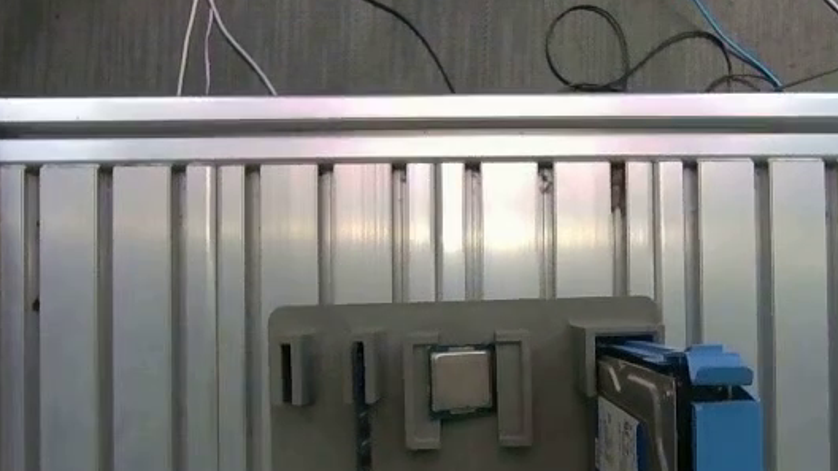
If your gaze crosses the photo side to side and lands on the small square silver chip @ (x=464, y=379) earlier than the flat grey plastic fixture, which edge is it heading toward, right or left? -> left
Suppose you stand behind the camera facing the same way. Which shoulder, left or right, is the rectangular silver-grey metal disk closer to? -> right
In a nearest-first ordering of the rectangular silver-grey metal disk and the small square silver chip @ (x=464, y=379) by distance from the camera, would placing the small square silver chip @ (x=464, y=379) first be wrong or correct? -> wrong
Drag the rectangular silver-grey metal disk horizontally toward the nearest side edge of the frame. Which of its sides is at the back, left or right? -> left
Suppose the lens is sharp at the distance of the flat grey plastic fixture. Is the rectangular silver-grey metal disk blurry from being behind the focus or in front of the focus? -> in front of the focus
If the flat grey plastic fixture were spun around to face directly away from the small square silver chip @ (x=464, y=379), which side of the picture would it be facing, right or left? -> left
